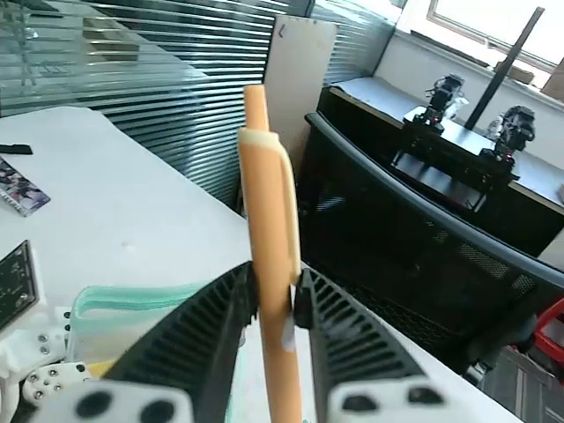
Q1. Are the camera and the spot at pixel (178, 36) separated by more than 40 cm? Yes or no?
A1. yes

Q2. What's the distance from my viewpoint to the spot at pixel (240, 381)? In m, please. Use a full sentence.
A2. Measured from the camera, the spot at pixel (240, 381) is 0.450 m away.

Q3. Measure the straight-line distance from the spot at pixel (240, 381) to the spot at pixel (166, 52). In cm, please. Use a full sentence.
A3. The spot at pixel (166, 52) lies at a distance from the spot at pixel (240, 381) of about 77.0 cm.

